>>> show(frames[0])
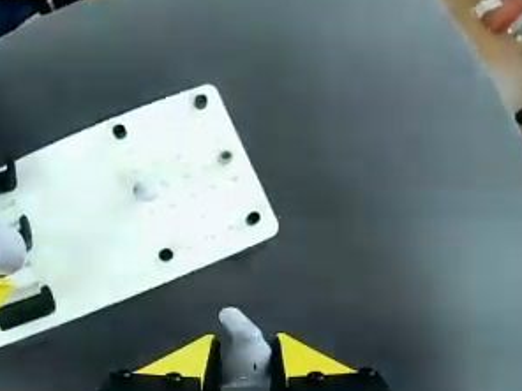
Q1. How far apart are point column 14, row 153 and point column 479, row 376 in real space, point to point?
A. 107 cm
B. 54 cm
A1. B

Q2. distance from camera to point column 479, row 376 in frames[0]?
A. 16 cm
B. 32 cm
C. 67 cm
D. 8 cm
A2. B

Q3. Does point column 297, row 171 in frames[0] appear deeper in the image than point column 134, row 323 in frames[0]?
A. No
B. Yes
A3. B

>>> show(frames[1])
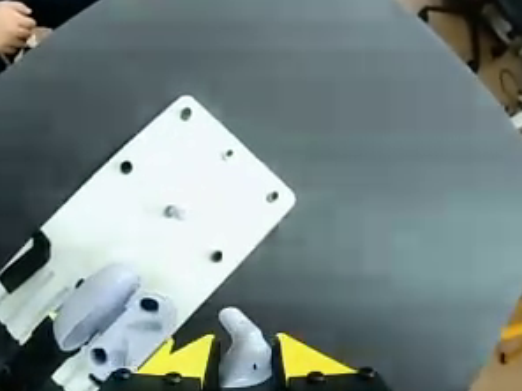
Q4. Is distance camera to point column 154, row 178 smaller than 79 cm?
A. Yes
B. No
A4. A

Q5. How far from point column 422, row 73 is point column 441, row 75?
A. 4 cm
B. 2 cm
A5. A

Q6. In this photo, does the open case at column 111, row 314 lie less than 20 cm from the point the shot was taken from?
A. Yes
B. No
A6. A

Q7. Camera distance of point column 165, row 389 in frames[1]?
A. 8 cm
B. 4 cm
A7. A

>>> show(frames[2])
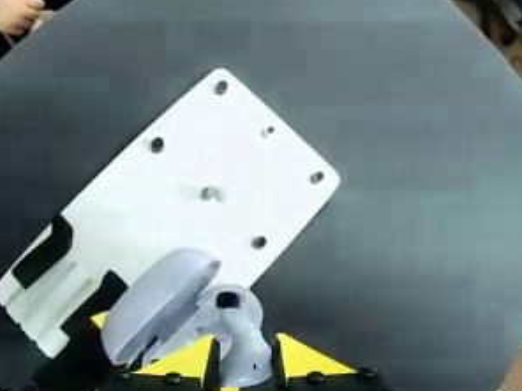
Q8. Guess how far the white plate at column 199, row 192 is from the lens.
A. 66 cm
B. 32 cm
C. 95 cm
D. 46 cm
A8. B

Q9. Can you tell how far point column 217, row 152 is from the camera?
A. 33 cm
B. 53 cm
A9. A

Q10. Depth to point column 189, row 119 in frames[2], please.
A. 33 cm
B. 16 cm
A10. A

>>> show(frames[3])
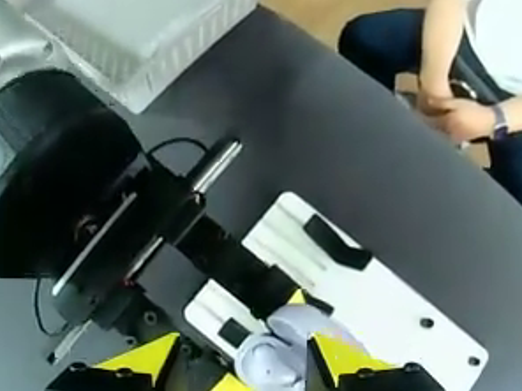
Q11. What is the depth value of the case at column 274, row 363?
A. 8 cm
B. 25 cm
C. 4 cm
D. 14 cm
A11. D

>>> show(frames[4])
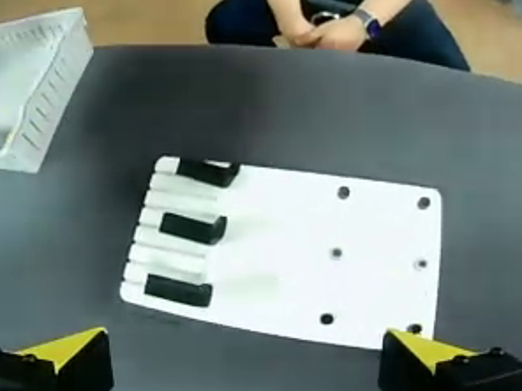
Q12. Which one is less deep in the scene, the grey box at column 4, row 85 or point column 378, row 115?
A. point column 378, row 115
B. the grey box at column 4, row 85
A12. A

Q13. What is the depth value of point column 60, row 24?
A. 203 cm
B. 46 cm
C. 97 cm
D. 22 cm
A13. B

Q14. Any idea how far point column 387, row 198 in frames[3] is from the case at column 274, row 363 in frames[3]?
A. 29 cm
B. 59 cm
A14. A

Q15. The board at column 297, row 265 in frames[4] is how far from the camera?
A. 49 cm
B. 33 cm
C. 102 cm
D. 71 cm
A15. B

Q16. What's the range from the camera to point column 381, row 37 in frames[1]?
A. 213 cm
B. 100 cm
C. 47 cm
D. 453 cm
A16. C

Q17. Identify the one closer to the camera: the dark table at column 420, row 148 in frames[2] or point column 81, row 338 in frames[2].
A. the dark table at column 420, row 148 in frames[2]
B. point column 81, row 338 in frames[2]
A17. B

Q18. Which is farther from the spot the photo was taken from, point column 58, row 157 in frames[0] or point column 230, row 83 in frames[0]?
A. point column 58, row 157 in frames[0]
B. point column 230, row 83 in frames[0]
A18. B

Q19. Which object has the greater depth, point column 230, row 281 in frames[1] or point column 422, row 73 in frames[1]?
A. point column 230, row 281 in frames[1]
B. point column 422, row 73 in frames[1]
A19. B

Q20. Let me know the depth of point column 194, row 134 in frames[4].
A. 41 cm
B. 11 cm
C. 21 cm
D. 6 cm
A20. A

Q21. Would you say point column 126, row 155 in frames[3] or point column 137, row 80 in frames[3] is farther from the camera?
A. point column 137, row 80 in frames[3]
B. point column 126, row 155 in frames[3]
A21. A

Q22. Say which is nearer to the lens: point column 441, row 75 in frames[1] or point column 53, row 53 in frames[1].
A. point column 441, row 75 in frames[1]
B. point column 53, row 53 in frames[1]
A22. B

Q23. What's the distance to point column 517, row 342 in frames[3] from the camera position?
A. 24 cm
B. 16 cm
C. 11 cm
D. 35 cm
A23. D

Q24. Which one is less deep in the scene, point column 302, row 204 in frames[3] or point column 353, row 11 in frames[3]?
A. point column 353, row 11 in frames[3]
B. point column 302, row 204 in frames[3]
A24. B

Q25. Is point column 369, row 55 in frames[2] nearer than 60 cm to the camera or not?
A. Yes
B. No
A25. A

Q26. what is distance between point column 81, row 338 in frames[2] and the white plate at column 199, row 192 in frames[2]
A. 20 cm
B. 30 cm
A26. A

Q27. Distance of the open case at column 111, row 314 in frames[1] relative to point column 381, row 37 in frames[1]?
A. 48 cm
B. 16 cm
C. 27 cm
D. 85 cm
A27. A

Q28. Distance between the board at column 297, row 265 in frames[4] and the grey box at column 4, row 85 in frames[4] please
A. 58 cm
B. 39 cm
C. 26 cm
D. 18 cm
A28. A

